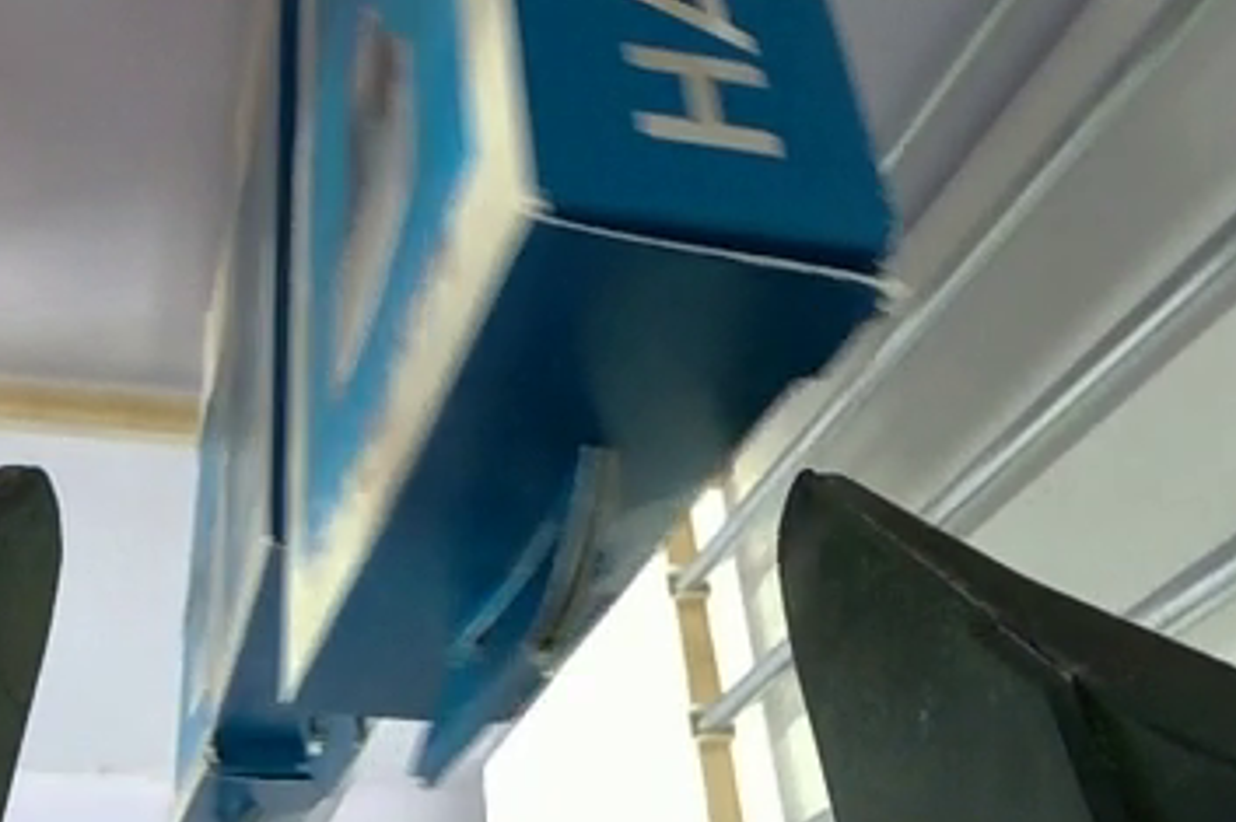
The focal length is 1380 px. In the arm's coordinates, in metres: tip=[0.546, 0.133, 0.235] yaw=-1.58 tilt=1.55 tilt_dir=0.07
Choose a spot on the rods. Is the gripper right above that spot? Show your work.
Rods: at (1129, 348)
Spot straight below the gripper: (416, 482)
Error right in the picture ≈ -0.114 m (measured in the arm's xy plane; from this camera angle, the point appears right of the landing spot)
Error up in the picture ≈ 0.123 m
Picture right, in the arm's axes = (cos(yaw), sin(yaw)) = (cos(-1.58), sin(-1.58)) = (-0.009, -1.000)
Picture up, in the arm's axes = (-sin(yaw), cos(yaw)) = (1.000, -0.009)
Move = error right × picture right + error up × picture up = -0.114 × (-0.009, -1.000) + 0.123 × (1.000, -0.009) = (0.124, 0.113) m
Target = tip + move = (0.546, 0.133) + (0.124, 0.113) = (0.670, 0.246) m
Length of the move = √(0.124² + 0.113²) = 0.168 m
Lined up (within 0.02 m)? 0.168 ≥ 0.02, so no
